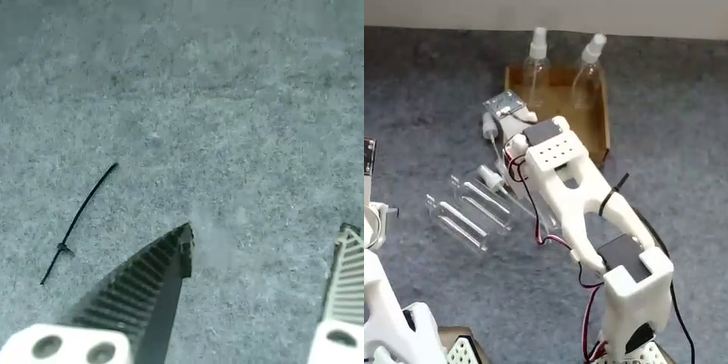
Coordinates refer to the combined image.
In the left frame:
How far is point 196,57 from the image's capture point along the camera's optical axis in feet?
0.755

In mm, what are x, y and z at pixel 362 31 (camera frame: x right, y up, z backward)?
(100, 83, -186)

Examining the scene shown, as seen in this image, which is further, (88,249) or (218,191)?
(88,249)

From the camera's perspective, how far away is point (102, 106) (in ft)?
0.858

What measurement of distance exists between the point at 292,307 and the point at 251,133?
0.103 metres

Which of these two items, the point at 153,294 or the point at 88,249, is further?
the point at 88,249

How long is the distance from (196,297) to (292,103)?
0.431 ft

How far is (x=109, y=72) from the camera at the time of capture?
10.30 inches

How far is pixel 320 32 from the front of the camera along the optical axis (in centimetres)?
19.6

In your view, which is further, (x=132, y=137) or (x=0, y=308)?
(x=0, y=308)

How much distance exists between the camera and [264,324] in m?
0.193

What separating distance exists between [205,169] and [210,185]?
1.1 centimetres

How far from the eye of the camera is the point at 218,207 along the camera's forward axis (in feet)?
0.700

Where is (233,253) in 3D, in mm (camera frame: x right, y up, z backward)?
(31, -43, -206)

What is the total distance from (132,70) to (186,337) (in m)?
0.186

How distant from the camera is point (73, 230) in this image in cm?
26.3

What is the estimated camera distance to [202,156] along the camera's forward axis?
0.222 metres
